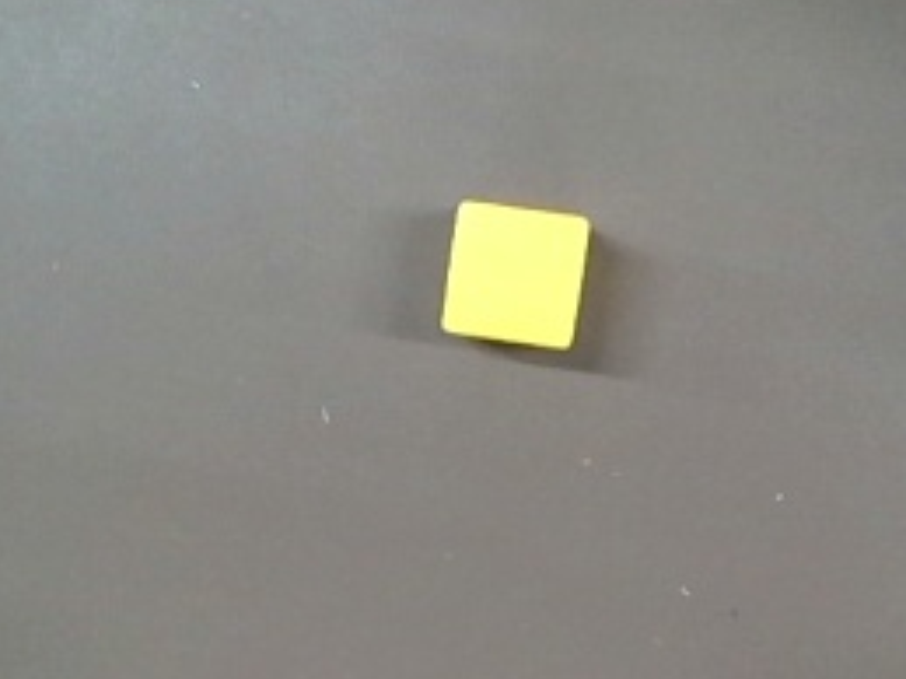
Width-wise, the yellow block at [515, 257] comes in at 5.2 cm.
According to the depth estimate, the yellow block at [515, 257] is 51.1 cm from the camera.
